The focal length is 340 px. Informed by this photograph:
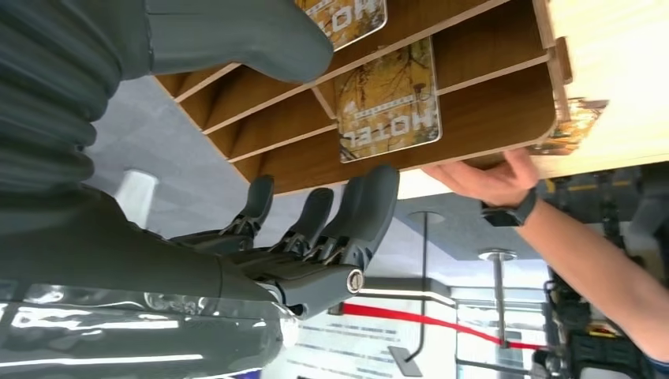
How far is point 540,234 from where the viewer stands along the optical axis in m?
0.462

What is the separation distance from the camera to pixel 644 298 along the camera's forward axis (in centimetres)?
47.0

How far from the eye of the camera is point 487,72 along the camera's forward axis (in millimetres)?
135

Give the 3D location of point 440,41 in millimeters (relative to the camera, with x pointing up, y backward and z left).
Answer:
(69, -153, -49)

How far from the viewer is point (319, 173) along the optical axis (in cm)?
22.1

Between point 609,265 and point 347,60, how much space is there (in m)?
0.523

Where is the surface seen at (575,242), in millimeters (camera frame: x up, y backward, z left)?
(-68, -468, -336)

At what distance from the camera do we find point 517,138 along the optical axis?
14.3 centimetres

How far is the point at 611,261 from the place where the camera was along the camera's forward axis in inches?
18.59

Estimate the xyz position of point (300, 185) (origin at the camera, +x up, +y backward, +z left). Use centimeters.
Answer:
(0.5, -22.6, 2.2)

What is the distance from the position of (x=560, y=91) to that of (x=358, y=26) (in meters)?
0.083

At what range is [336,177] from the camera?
210mm

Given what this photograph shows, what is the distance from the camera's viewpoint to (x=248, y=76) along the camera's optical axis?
8.08 inches

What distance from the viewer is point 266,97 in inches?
7.24
